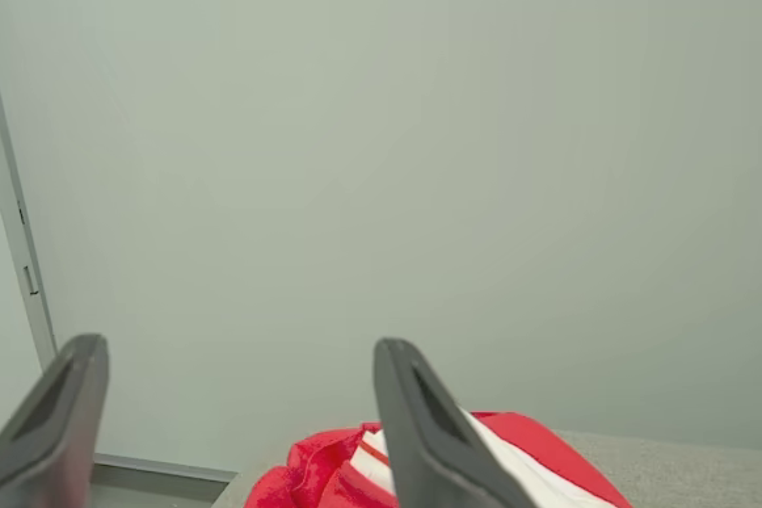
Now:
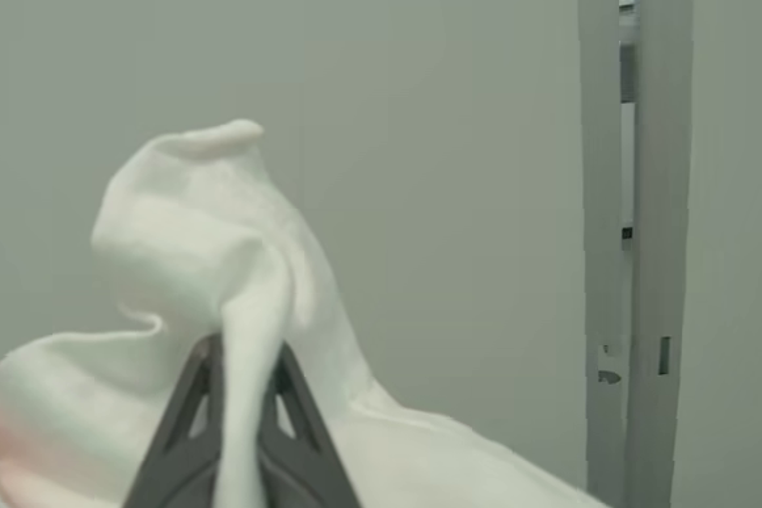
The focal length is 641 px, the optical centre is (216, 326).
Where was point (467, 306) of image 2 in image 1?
[737, 115]
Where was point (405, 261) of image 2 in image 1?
[684, 67]
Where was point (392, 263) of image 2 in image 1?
[671, 68]
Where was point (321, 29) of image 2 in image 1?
out of view
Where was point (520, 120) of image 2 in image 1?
out of view
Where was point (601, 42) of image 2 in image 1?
out of view
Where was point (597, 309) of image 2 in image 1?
out of view
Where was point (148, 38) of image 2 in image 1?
out of view
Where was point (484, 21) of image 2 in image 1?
out of view
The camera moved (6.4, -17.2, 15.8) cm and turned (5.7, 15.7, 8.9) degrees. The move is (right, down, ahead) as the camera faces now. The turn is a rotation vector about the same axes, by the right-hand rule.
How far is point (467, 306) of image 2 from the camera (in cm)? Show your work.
Match in image 1: (737, 115)
Lens distortion: too large to triangulate
Estimated depth ≈ 53.2 cm
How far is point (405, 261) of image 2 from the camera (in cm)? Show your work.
Match in image 1: (684, 67)
Lens distortion: too large to triangulate
Estimated depth ≈ 52.6 cm
